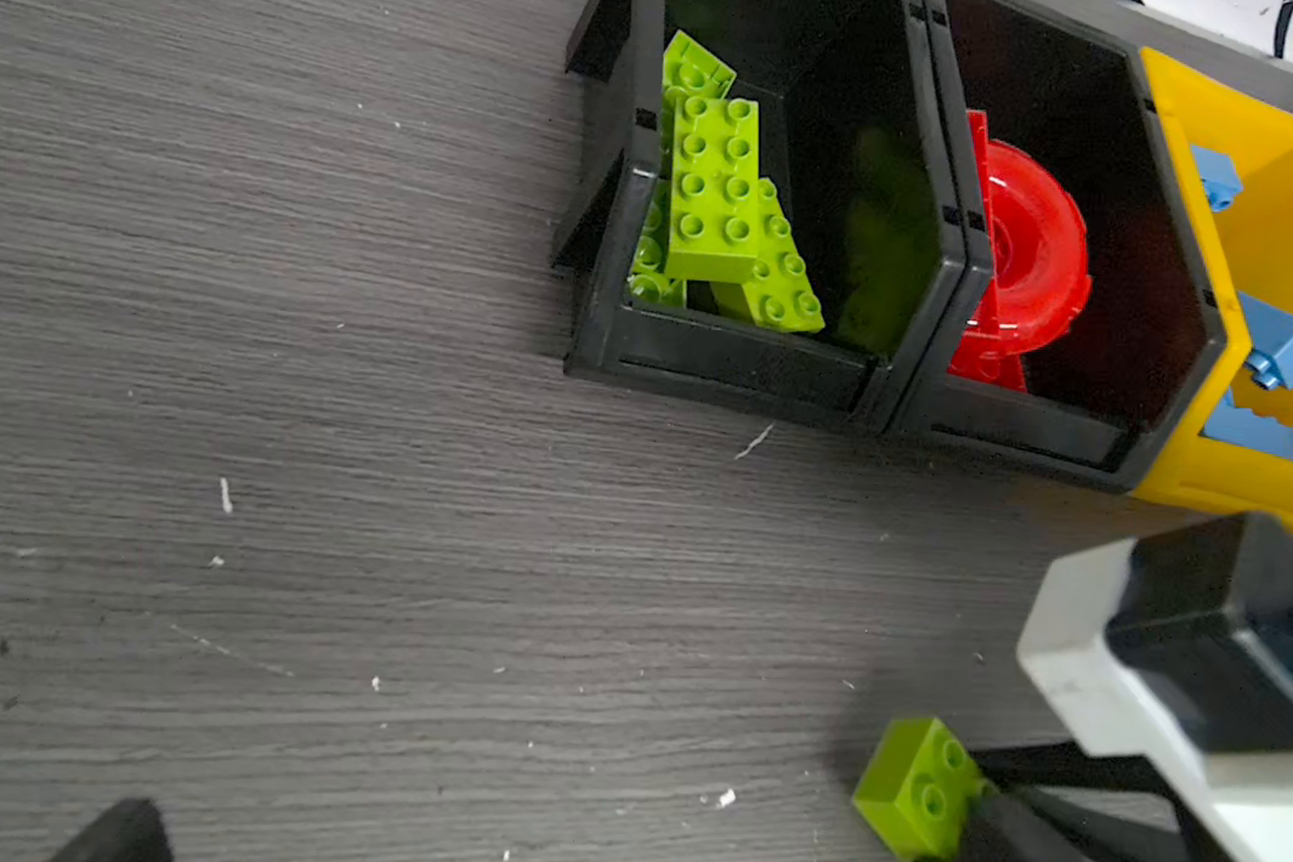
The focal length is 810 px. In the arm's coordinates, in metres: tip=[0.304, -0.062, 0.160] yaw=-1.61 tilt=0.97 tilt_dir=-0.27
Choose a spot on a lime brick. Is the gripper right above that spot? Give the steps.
Lime brick: pixel (714, 152)
Where the gripper would land: (366, 841)
Gap right in the picture ≈ 0.094 m
Gap up in the picture ≈ 0.201 m
Picture right, in the arm's axes = (cos(yaw), sin(yaw)) = (cos(-1.61), sin(-1.61)) = (-0.039, -0.999)
Picture up, in the arm's axes = (-sin(yaw), cos(yaw)) = (0.999, -0.039)
Move = gap right * picture right + gap up * picture up = 0.094 * (-0.039, -0.999) + 0.201 * (0.999, -0.039) = (0.197, -0.102) m
Target = tip + move = (0.304, -0.062) + (0.197, -0.102) = (0.501, -0.164) m
Length of the move = sqrt(0.197^2 + (-0.102)^2) = 0.222 m
Lined up (within 0.02 m)? 0.222 >= 0.02, so no
